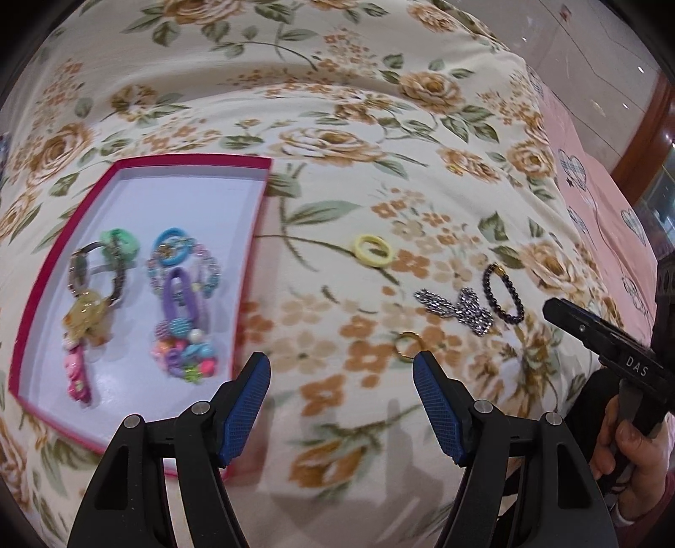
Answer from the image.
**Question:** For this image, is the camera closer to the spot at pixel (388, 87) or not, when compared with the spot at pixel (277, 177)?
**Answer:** No

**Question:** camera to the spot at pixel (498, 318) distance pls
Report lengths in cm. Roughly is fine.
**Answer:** The depth is 22 cm.

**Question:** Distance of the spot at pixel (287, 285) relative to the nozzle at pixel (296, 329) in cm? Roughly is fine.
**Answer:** I don't see the nozzle anywhere in the frame.

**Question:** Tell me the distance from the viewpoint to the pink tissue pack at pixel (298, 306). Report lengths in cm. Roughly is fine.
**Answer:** I can't find the pink tissue pack in this picture.

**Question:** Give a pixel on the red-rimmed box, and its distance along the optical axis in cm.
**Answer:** (141, 204), 21 cm

